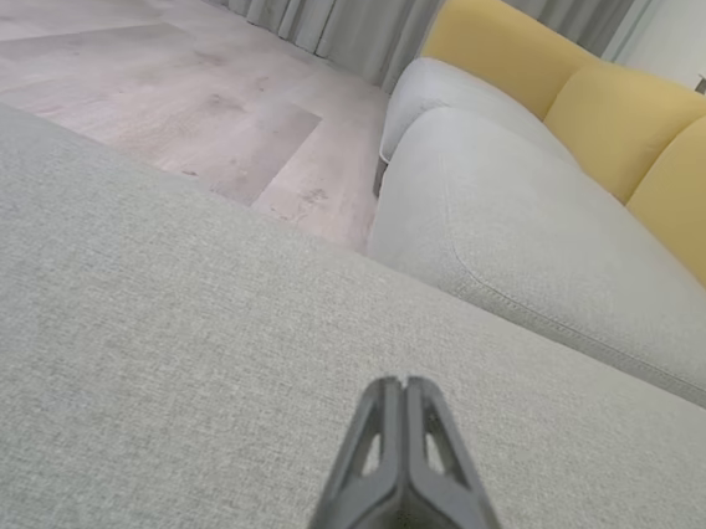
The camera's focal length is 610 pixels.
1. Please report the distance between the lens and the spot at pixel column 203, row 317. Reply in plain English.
The z-distance from the camera to the spot at pixel column 203, row 317 is 26.9 cm.
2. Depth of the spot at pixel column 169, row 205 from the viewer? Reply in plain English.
The camera is separated from the spot at pixel column 169, row 205 by 37.0 cm.
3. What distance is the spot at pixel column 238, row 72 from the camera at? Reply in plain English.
Seen from the camera, the spot at pixel column 238, row 72 lies at a depth of 241.6 cm.
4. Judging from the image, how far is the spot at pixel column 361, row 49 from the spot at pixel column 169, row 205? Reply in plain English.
The distance of the spot at pixel column 361, row 49 from the spot at pixel column 169, row 205 is about 341.6 cm.
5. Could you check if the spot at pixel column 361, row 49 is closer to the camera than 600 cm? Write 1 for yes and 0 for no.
1
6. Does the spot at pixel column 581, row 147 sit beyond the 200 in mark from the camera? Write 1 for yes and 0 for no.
0
